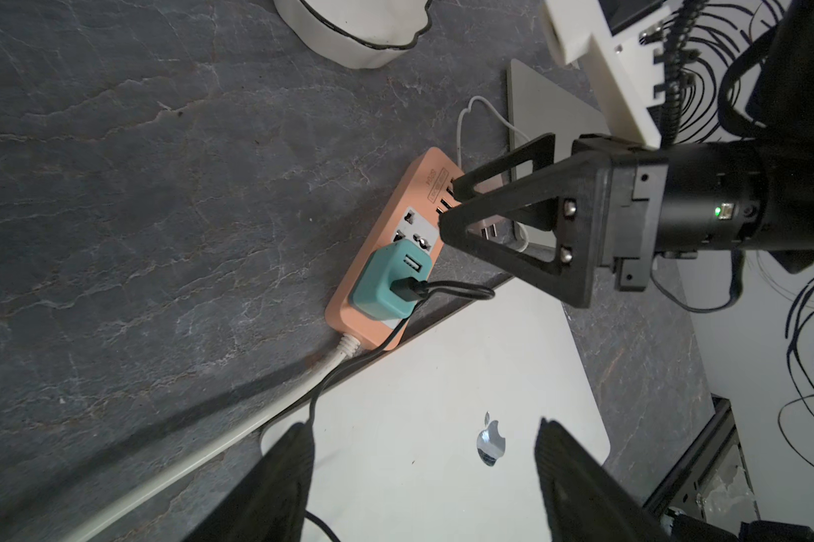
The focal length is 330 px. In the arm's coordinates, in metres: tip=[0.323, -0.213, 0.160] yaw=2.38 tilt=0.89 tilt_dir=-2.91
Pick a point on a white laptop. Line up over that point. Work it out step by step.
White laptop: at (405, 476)
Spot straight below the gripper: (291, 378)
Error right in the image ≈ 0.079 m
Error up in the image ≈ -0.066 m
Image right, in the arm's axes = (cos(yaw), sin(yaw)) = (cos(2.38), sin(2.38)) = (-0.724, 0.690)
Image up, in the arm's axes = (-sin(yaw), cos(yaw)) = (-0.690, -0.724)
Move = error right × image right + error up × image up = 0.079 × (-0.724, 0.690) + (-0.066) × (-0.690, -0.724) = (-0.012, 0.102) m
Goal = tip + move = (0.323, -0.213) + (-0.012, 0.102) = (0.311, -0.111) m
Length of the move = √((-0.012)² + 0.102²) = 0.103 m
Lined up before moving (within 0.02 m)? 0.103 ≥ 0.02, so no
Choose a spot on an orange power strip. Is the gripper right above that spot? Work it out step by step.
Orange power strip: at (421, 197)
Spot straight below the gripper: (291, 378)
Error right in the image ≈ 0.081 m
Error up in the image ≈ 0.125 m
Image right, in the arm's axes = (cos(yaw), sin(yaw)) = (cos(2.38), sin(2.38)) = (-0.724, 0.690)
Image up, in the arm's axes = (-sin(yaw), cos(yaw)) = (-0.690, -0.724)
Move = error right × image right + error up × image up = 0.081 × (-0.724, 0.690) + 0.125 × (-0.690, -0.724) = (-0.145, -0.035) m
Goal = tip + move = (0.323, -0.213) + (-0.145, -0.035) = (0.178, -0.248) m
Length of the move = √((-0.145)² + (-0.035)²) = 0.149 m
Lined up (within 0.02 m)? 0.149 ≥ 0.02, so no
